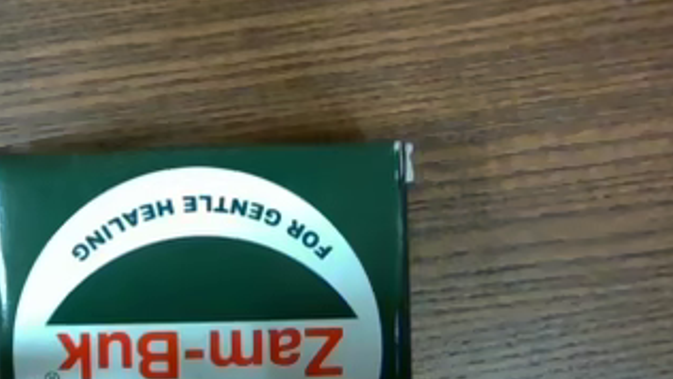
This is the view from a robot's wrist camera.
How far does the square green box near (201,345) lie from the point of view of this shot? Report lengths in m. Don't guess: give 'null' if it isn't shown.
0.105
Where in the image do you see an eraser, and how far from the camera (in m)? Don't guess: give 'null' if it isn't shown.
null
